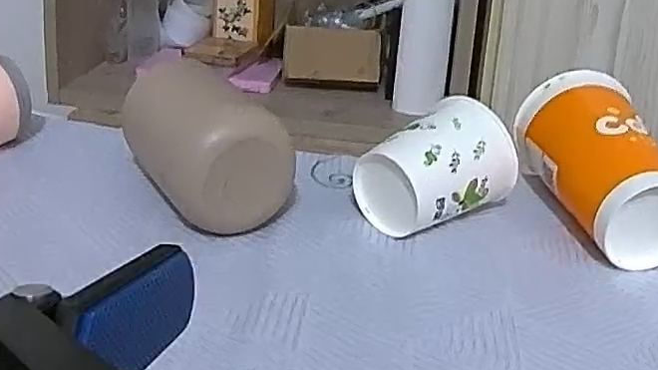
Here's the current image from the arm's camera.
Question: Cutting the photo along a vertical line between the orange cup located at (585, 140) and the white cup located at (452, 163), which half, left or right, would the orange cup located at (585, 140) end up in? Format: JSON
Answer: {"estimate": "right"}

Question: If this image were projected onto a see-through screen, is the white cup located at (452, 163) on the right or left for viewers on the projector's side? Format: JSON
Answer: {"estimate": "right"}

